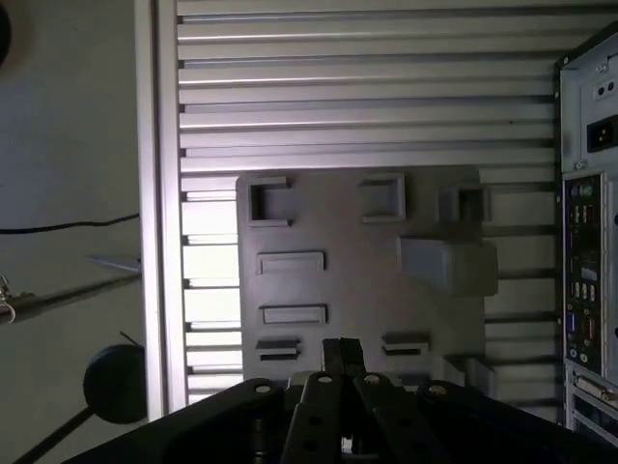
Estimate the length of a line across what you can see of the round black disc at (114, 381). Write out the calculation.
True span ≈ 22.8 cm
Endpoints: (114, 345), (114, 422)
Span in pixels = 422 - 345 = 77 px
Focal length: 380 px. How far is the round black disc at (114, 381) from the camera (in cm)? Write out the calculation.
Depth = focal length * true span / span in pixels = 380 * 22.8 / 77 = 112.5 cm
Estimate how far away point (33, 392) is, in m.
1.19
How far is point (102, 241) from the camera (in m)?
1.18
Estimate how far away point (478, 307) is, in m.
0.34
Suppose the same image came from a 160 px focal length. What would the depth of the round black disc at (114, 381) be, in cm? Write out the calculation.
Depth = focal length * true span / span in pixels = 160 * 22.8 / 77 = 47.4 cm
